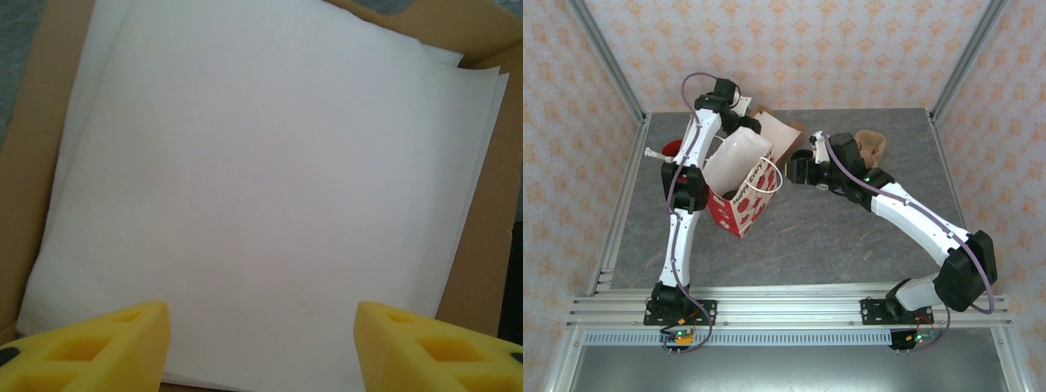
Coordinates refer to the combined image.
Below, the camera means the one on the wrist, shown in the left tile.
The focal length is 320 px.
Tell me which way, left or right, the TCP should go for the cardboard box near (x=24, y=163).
From what I can see, left.
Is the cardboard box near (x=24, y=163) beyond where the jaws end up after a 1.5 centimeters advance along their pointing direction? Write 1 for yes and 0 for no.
1
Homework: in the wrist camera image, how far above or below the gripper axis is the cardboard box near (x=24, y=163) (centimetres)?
Offset is 3.4 centimeters up.
